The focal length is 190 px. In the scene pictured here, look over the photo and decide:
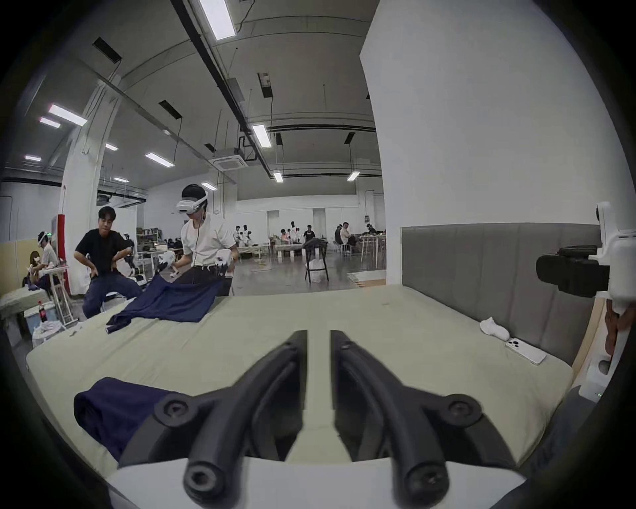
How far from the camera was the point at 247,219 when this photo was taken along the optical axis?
295.52 inches

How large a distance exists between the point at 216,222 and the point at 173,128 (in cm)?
697.3

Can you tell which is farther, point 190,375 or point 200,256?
point 200,256

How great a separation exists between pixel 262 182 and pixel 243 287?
5917mm

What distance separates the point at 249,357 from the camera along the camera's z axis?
486 millimetres

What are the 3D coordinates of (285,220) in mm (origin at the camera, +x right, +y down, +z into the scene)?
(-1382, -1459, 7675)

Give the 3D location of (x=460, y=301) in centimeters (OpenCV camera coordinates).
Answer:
(62.1, 20.3, 65.6)

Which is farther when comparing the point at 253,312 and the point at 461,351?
the point at 253,312

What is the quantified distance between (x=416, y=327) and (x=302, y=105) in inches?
265.48

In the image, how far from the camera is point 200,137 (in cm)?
553.0

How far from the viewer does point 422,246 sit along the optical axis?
939 millimetres

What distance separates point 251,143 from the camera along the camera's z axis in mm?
4596

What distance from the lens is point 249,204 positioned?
751.3 centimetres

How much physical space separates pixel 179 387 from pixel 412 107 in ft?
5.832

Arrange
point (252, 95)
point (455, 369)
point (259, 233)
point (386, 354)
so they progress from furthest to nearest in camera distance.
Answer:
point (259, 233) → point (252, 95) → point (386, 354) → point (455, 369)

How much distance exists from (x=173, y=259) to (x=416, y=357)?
1590 mm

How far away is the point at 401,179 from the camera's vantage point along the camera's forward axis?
1271mm

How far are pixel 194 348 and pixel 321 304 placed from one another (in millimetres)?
613

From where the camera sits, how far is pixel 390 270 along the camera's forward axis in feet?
5.228

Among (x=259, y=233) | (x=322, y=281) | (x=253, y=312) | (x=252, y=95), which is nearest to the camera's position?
(x=253, y=312)

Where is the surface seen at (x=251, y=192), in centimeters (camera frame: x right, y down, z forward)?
(-291.7, -275.5, 759.4)

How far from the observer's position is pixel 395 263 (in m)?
1.492

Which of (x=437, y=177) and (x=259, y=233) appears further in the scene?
(x=259, y=233)
